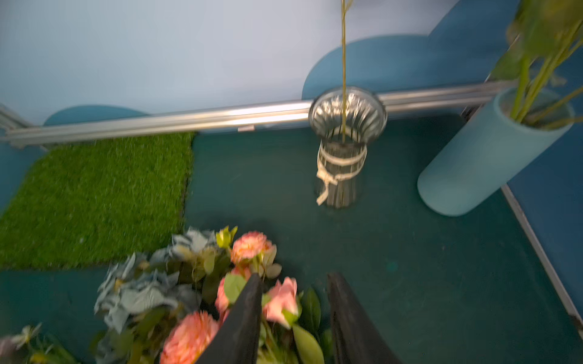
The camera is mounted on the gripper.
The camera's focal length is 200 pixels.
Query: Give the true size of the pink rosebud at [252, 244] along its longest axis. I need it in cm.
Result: 6.7 cm.
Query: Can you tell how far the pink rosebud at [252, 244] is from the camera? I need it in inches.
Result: 14.2 in.
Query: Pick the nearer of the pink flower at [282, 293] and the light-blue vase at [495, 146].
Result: The light-blue vase.
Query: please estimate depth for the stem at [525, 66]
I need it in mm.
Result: 191 mm.
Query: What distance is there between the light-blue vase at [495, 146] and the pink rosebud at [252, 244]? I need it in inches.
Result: 14.5 in.
